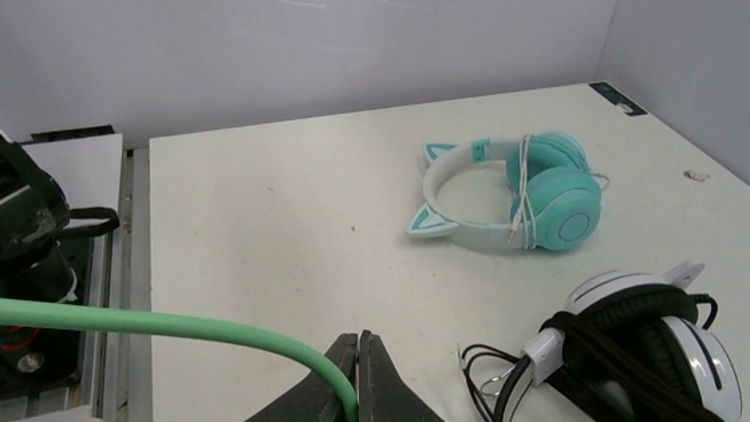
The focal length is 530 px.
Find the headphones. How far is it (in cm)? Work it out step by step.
Location: (555, 186)
Edges: (423, 190), (600, 190)
Size in pixels = 600 - 423 = 177 px
Actual size ≈ 17.9 cm
Depth = focal length · actual size / size in pixels = 530 · 17.9 / 177 = 53.6 cm
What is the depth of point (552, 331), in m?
0.392
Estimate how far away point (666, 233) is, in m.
0.569
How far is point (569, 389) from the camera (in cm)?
41.4
